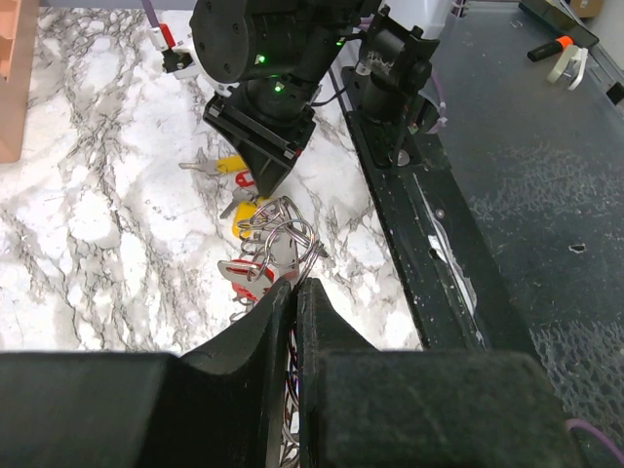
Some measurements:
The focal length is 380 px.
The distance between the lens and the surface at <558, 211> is 21.2 in.
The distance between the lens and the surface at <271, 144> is 14.9 in.
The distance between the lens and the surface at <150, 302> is 15.3 in.
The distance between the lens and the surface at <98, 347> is 14.2 in.
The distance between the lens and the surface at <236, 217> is 17.7 in.
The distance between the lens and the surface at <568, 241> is 20.3 in.
